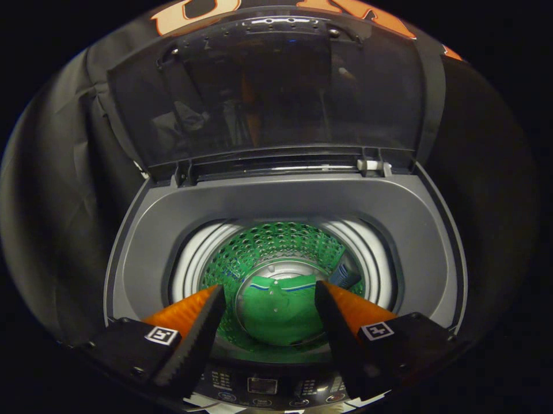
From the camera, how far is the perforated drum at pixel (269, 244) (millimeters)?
243 mm.

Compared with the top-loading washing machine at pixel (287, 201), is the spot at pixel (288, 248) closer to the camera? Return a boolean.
False

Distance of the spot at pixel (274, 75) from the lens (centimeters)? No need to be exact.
14 cm.

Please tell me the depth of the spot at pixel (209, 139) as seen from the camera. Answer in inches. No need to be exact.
8 in.

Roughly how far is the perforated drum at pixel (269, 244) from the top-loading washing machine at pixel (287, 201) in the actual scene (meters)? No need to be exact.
0.08 m.

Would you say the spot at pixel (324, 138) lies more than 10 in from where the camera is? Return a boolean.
False

